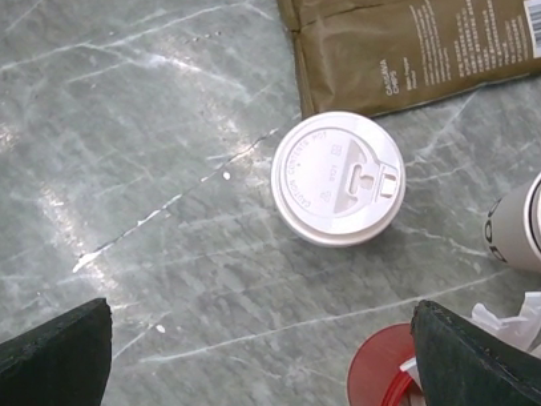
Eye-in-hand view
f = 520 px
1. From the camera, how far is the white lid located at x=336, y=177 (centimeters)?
34.0 centimeters
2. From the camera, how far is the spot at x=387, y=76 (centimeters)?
44.7 centimeters
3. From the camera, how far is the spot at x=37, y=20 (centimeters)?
48.3 centimeters
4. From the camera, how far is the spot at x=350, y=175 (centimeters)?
34.0 centimeters
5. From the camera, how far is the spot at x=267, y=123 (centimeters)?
46.6 centimeters
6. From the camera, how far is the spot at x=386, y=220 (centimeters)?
33.6 centimeters
